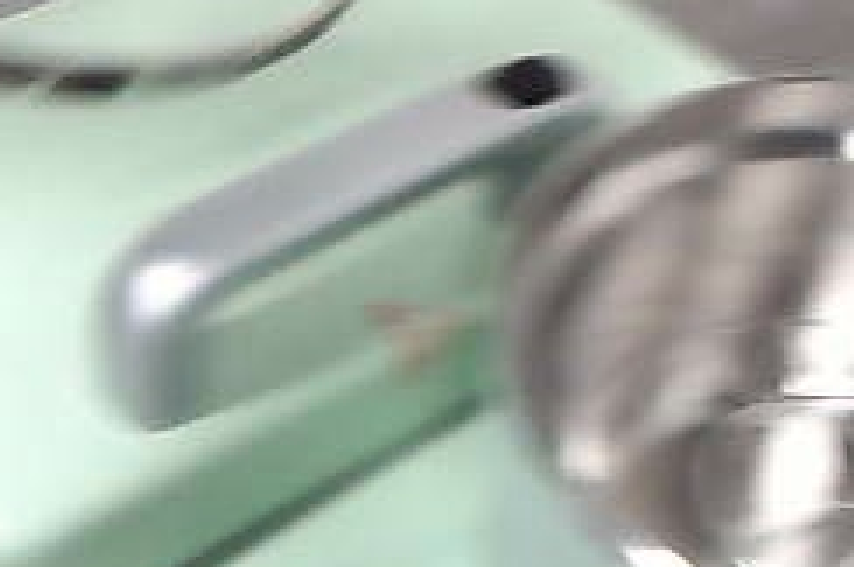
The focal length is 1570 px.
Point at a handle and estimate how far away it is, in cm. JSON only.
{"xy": [509, 117], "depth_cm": 35.9}
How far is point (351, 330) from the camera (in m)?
0.360
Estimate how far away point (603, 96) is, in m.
0.372
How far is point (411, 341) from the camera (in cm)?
36.6
